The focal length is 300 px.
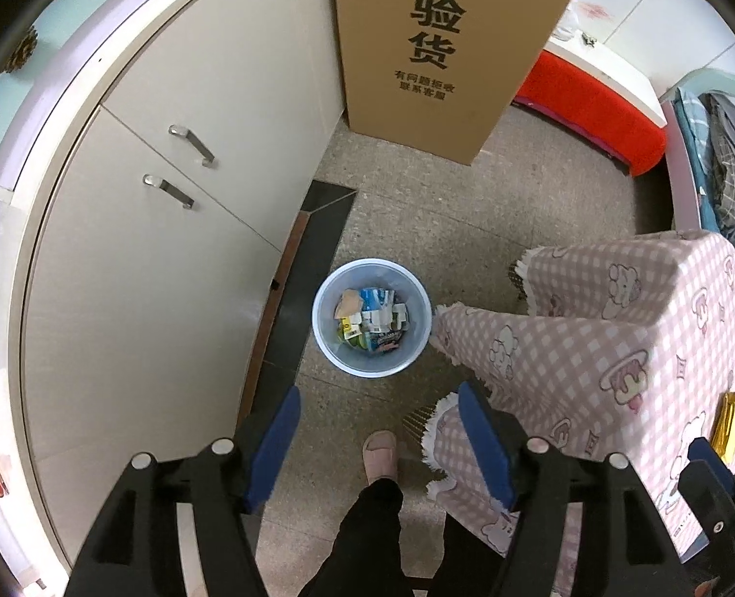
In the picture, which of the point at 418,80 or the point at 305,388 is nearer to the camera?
the point at 418,80

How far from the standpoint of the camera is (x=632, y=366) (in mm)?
174

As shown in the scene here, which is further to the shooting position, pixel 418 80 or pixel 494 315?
pixel 418 80

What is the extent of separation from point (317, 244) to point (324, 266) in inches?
2.88

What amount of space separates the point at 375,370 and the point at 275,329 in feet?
1.315

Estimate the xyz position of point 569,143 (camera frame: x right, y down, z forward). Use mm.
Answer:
(835, -662, 914)

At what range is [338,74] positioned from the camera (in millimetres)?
661

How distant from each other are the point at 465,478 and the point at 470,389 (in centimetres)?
34.9

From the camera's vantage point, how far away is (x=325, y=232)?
898 millimetres

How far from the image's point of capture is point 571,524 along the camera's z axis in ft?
0.529

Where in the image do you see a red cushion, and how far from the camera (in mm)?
(590, 113), 709 mm

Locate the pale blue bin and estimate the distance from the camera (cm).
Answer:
(373, 318), 79.5 cm

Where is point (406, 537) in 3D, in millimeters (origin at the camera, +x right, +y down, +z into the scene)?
(128, 837, 795)

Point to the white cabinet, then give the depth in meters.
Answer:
[148,257], 0.312 meters

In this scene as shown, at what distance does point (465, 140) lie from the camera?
79.0 centimetres

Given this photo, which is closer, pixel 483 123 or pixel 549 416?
pixel 549 416

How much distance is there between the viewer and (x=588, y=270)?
33.0 cm

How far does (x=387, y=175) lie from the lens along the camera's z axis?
0.911 m

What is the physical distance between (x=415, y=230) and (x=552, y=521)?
894 mm

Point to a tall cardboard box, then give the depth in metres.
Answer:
(438, 68), 0.541 metres

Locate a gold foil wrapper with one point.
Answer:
[727, 425]

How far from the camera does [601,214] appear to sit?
887 millimetres
